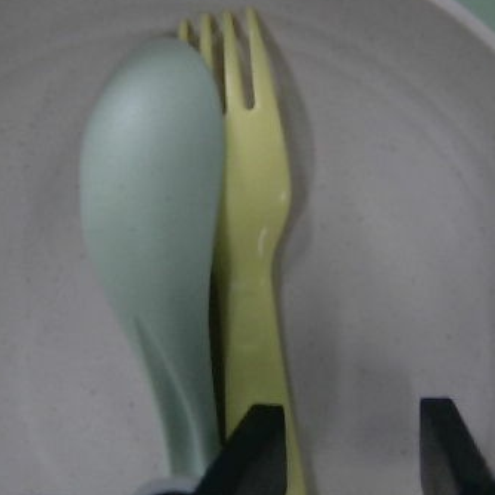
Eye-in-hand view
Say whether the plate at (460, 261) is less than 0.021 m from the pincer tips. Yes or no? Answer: no
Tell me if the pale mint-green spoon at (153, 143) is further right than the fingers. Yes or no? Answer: no
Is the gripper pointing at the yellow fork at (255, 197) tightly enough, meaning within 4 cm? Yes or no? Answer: no
